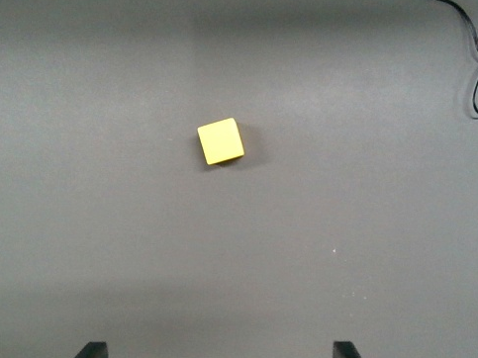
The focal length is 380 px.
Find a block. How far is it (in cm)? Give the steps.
Position in the image: (221, 141)
Opposite edges: (215, 121), (226, 162)
Size in pixels = sqrt((226 - 215)^2 + (162 - 121)^2) = 42 px
True size ≈ 5.5 cm
Distance from the camera = focal length * true size / size in pixels = 380 * 5.5 / 42 = 49.8 cm
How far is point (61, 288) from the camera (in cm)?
59.1
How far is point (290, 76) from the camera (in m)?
0.532
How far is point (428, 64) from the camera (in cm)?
52.3
